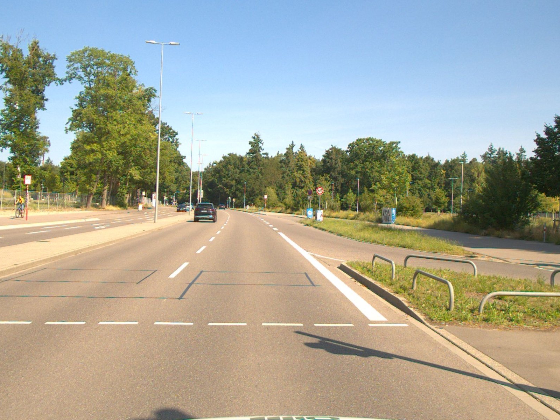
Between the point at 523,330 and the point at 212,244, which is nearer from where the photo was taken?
the point at 523,330

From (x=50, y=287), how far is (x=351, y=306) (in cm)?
544

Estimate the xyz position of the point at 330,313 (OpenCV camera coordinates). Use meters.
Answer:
(0.74, 1.45, 8.30)

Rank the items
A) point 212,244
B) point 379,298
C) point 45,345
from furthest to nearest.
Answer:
point 212,244 → point 379,298 → point 45,345

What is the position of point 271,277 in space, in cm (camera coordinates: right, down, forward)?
(-20, 139, 1221)

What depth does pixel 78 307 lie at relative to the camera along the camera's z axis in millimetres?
8330

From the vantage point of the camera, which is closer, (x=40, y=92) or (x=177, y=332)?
(x=177, y=332)

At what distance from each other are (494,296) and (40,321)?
720 cm

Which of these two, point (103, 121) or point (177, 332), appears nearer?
point (177, 332)

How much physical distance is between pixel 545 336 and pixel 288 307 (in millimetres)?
3542

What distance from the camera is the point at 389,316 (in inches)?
322

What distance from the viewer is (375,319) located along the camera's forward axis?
312 inches

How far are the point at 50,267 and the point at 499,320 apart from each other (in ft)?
32.7

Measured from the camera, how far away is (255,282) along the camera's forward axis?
11334 millimetres

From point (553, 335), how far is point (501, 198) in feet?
90.9

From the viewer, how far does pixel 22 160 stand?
73271 millimetres

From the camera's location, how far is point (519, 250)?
2263cm

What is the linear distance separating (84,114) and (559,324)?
74856 mm

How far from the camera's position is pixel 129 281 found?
36.6ft

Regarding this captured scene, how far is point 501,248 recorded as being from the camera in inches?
930

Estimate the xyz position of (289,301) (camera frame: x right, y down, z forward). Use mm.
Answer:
(158, 1420, 9262)

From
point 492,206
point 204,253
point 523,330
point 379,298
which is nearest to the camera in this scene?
point 523,330

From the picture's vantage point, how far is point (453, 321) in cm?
772
